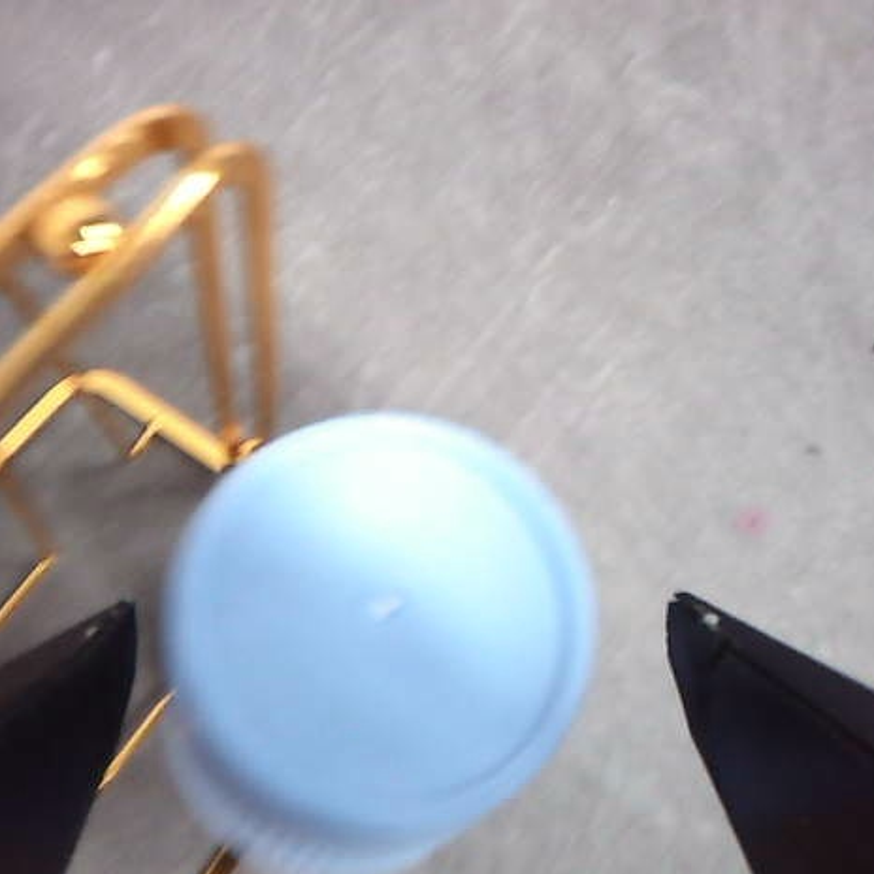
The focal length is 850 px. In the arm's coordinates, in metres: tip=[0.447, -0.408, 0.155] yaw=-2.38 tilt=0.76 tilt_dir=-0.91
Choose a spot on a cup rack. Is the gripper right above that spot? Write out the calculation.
Cup rack: pixel (72, 210)
Going straight down, the gripper lands at: (403, 626)
Error right in the picture ≈ -0.064 m
Error up in the picture ≈ 0.083 m
Picture right, in the arm's axes = (cos(yaw), sin(yaw)) = (cos(-2.38), sin(-2.38)) = (-0.724, -0.690)
Picture up, in the arm's axes = (-sin(yaw), cos(yaw)) = (0.690, -0.724)
Move = error right × picture right + error up × picture up = -0.064 × (-0.724, -0.690) + 0.083 × (0.690, -0.724) = (0.104, -0.016) m
Target = tip + move = (0.447, -0.408) + (0.104, -0.016) = (0.551, -0.424) m
Length of the move = √(0.104² + (-0.016)²) = 0.105 m
Lined up (within 0.02 m)? 0.105 ≥ 0.02, so no
